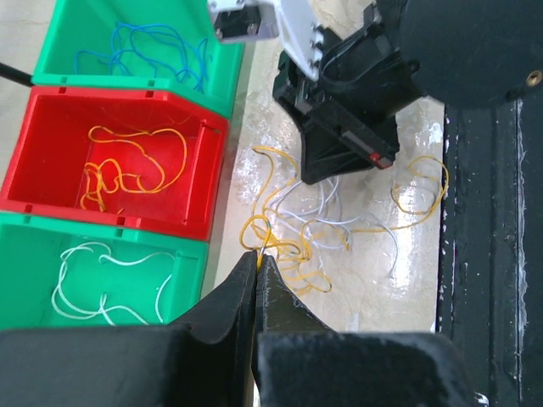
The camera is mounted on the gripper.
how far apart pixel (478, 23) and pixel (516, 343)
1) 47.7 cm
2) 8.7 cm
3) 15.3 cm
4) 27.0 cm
4)
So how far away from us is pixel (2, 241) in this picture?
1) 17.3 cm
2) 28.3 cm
2)
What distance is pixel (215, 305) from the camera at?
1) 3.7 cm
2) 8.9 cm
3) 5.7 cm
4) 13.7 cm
2)
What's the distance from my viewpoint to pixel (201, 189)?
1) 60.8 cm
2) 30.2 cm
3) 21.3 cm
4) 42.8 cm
2)
